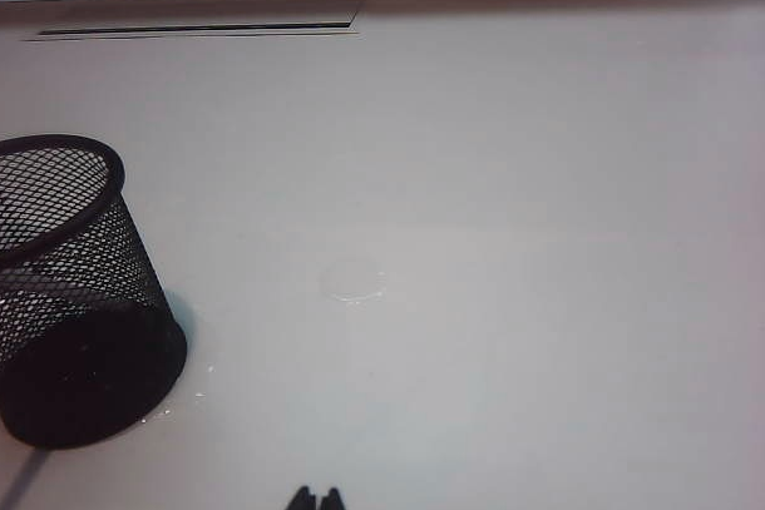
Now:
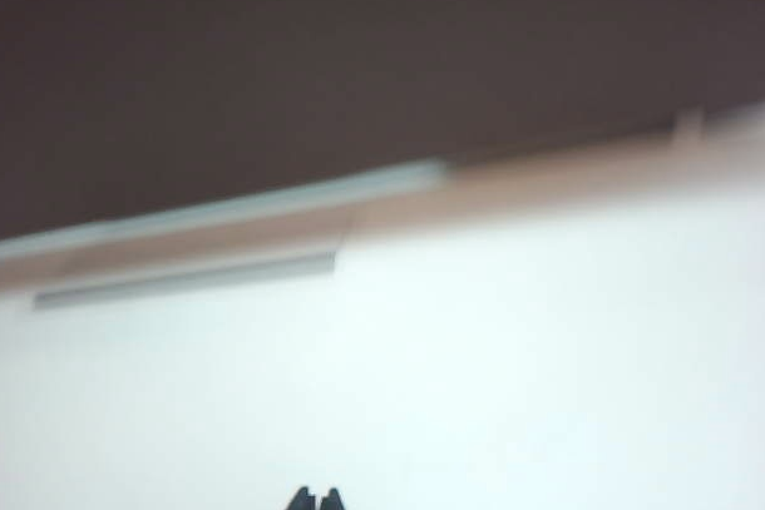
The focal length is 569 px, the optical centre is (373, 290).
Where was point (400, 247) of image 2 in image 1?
[412, 20]
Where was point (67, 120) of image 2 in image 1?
out of view
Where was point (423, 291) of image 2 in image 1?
[435, 44]
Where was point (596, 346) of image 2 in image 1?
[577, 75]
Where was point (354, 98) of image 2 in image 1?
out of view
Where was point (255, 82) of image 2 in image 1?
out of view
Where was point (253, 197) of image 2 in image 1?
out of view
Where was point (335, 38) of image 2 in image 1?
out of view
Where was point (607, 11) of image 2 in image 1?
out of view
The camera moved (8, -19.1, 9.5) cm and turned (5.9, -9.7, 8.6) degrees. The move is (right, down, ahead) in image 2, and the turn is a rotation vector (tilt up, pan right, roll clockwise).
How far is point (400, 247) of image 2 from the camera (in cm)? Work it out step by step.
In image 1: (412, 20)
Lens distortion: small
With the camera's turn undone = (412, 20) rotated by (-5.9, 9.7, -8.6) degrees = (471, 74)
Parallax in y = 74 - 247 = -173 px
Pixels from centre = 74 - 290 = -216 px
Depth = (focal length × move down - pixels from centre × move ahead) / parallax = (569 × (-19.1) - (-216) × 9.5) / (-173) = (-10867.9 - (-2052)) / (-173) = -8815.9 / (-173) = 51.0 cm
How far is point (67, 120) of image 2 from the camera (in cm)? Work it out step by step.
In image 1: out of view, so can't triangulate
Depth ≈ 62.8 cm
